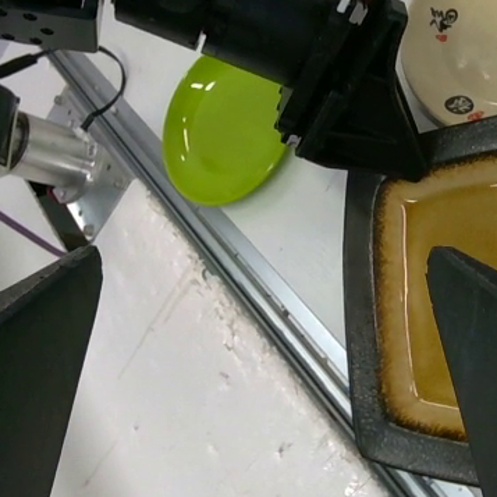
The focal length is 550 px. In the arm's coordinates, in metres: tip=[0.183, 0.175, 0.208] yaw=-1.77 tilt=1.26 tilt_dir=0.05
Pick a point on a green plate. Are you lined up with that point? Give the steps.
Green plate: pixel (223, 148)
Spot straight below the gripper: (495, 310)
Offset right in the picture: about -0.209 m
Offset up in the picture: about 0.152 m
Picture right, in the arm's axes = (cos(yaw), sin(yaw)) = (cos(-1.77), sin(-1.77)) = (-0.198, -0.980)
Picture up, in the arm's axes = (-sin(yaw), cos(yaw)) = (0.980, -0.198)
Move = offset right * picture right + offset up * picture up = -0.209 * (-0.198, -0.980) + 0.152 * (0.980, -0.198) = (0.190, 0.175) m
Goal = tip + move = (0.183, 0.175) + (0.190, 0.175) = (0.373, 0.350) m
Distance to move = sqrt(0.190^2 + 0.175^2) = 0.258 m
Lined up (within 0.02 m)? 0.258 >= 0.02, so no
